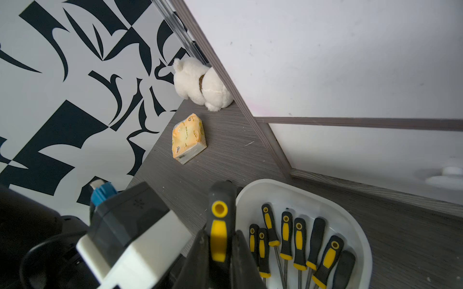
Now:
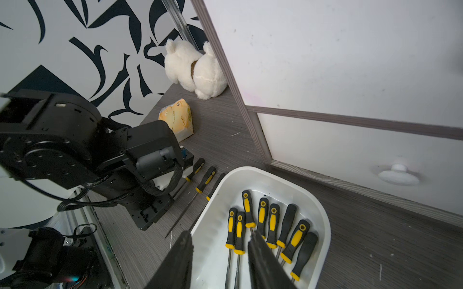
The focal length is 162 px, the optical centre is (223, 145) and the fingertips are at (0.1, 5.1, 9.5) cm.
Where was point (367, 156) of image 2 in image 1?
[407, 160]
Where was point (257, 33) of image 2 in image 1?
[255, 42]
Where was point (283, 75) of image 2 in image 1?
[290, 82]
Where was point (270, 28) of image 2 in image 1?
[269, 34]
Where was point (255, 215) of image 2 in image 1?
[278, 231]
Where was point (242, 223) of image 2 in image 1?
[265, 241]
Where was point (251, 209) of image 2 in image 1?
[273, 225]
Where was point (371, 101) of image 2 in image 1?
[403, 99]
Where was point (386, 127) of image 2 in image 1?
[430, 126]
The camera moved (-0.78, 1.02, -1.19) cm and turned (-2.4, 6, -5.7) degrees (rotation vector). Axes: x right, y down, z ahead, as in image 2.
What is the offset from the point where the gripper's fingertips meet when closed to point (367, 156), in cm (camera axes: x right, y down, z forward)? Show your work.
In image 1: (407, 160)
Lens distortion: small
Corrected for the turn = (407, 160) rotated by (2.4, -6, 5.7) degrees = (370, 167)
Disparity in y = 167 - 156 = 11 px
Pixels from centre = 167 - 145 = 22 px
Depth = (focal length * move down - pixels from centre * move ahead) / disparity = (162 * 1.02 - 22 * (-1.19)) / 11 = (165.24 - (-26.18)) / 11 = 191.42 / 11 = 17.4 cm
Right of the camera = (x - centre x) * depth / focal length = (367 - 223) * 17.4 / 162 = 15.5 cm
Down from the camera = (y - centre y) * depth / focal length = (156 - 145) * 17.4 / 162 = 1.2 cm
From the fingertips = (right, down, depth) - fingertips = (15.5, 1.2, 17.4) - (0.1, 5.1, 9.5) = (15.4, -3.9, 7.9) cm
Would closing now pinch that exact spot? no
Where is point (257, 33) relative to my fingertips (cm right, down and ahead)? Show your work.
In image 1: (255, 42)
Lens distortion: small
Corrected for the turn = (255, 42) rotated by (2.4, -6, 5.7) degrees = (249, 37)
Disparity in x = 249 - 257 = -8 px, too small to triangulate
Depth by eye ≈ 11.5 cm
Right of the camera ≈ 2.5 cm
Down from the camera ≈ -7.5 cm
From the fingertips = (right, down, depth) - fingertips = (2.5, -7.5, 11.5) - (0.1, 5.1, 9.5) = (2.4, -12.6, 2.0) cm
Would closing now pinch that exact spot? no
